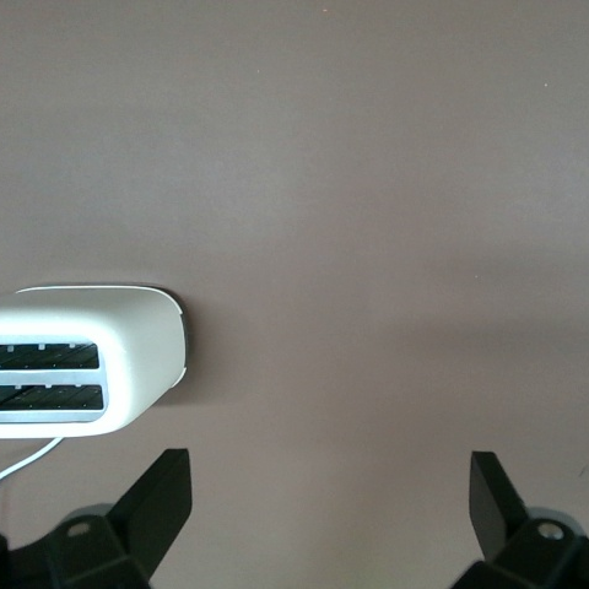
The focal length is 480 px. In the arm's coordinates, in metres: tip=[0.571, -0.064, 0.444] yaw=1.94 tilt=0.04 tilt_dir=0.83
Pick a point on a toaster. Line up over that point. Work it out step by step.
Toaster: at (74, 365)
Where the gripper would land: (344, 304)
Offset right in the picture ≈ -0.266 m
Offset up in the picture ≈ -0.036 m
Picture right, in the arm's axes = (cos(yaw), sin(yaw)) = (cos(1.94), sin(1.94)) = (-0.361, 0.933)
Picture up, in the arm's axes = (-sin(yaw), cos(yaw)) = (-0.933, -0.361)
Move = offset right × picture right + offset up × picture up = -0.266 × (-0.361, 0.933) + (-0.036) × (-0.933, -0.361) = (0.130, -0.235) m
Goal = tip + move = (0.571, -0.064) + (0.130, -0.235) = (0.701, -0.299) m
Distance to move = √(0.130² + (-0.235)²) = 0.269 m
Lined up already (within 0.02 m)? 0.269 ≥ 0.02, so no
